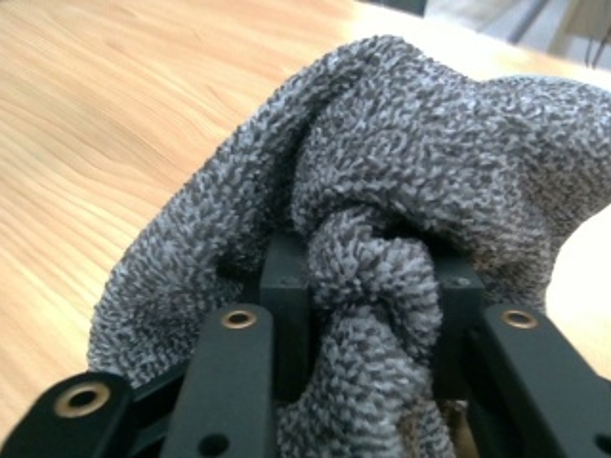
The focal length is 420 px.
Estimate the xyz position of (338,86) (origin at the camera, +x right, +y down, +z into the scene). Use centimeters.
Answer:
(0.7, -2.9, 8.6)

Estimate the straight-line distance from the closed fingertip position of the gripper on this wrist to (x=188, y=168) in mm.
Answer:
162

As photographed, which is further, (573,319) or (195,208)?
(573,319)

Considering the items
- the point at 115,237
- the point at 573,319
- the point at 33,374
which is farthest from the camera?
the point at 115,237

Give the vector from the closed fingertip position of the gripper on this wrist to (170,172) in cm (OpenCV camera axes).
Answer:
(-9.0, -4.1, 13.0)

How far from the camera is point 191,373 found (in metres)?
0.060

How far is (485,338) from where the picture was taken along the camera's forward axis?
0.068 m

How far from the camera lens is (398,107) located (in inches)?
3.21

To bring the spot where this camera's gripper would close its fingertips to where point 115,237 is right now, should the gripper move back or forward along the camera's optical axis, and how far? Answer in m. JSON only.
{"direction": "forward", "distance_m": 0.095}

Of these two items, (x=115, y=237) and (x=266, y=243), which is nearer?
(x=266, y=243)

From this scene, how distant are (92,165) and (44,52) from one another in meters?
0.171

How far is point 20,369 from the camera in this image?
0.525ft

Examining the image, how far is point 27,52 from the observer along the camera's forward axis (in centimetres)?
34.4

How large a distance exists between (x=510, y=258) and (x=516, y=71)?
325 millimetres

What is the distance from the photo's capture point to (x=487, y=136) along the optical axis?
0.080m

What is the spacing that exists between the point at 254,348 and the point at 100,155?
228mm

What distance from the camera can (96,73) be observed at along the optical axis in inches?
12.69

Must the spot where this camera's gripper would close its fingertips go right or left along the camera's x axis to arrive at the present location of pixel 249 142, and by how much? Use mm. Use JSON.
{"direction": "left", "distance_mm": 25}

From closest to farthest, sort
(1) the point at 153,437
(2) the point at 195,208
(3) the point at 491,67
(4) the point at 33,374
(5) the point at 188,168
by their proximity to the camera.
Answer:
(1) the point at 153,437 < (2) the point at 195,208 < (4) the point at 33,374 < (5) the point at 188,168 < (3) the point at 491,67

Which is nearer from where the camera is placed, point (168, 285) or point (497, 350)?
point (497, 350)

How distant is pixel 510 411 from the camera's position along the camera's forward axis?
5.8 cm

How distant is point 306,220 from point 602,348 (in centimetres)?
16.0

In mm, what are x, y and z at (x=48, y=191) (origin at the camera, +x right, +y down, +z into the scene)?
(-140, -20, 229)

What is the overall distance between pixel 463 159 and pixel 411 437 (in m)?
0.053

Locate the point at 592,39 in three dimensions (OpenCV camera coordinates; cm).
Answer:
(89.0, -58.8, 124.5)

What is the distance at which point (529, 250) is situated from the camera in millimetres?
89
